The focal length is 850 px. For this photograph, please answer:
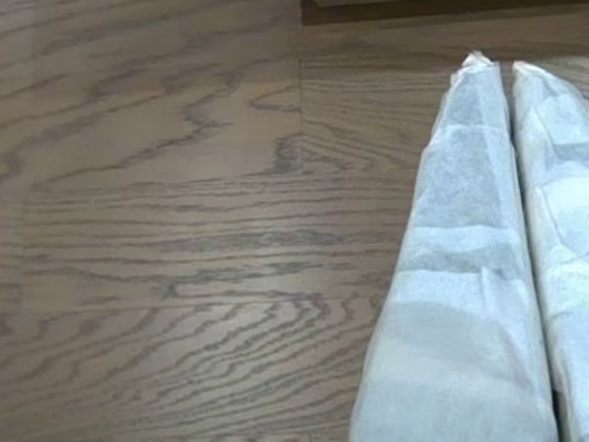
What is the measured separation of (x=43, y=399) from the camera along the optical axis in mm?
939

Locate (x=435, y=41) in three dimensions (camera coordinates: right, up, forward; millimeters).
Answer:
(151, 192, 886)

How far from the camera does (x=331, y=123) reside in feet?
2.96

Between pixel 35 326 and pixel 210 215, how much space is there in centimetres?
21.5

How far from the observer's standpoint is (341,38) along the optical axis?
2.986 feet

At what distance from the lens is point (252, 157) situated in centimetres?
91.7

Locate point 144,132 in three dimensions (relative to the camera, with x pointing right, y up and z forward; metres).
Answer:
(-0.159, 0.097, 0.948)

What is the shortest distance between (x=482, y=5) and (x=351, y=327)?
36.5cm

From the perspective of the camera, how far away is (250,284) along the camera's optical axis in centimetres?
90.3

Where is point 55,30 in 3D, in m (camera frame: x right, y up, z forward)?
(-0.265, 0.216, 0.987)

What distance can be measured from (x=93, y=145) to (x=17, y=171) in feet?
0.29

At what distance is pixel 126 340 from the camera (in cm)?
92.6

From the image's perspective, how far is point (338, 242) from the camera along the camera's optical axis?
34.91 inches

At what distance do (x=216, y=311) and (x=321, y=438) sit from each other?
168mm

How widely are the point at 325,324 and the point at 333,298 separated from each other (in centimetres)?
2.7

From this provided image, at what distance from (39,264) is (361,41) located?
1.363 ft

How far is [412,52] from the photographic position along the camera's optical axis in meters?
0.89

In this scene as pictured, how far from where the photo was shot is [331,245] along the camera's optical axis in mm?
888
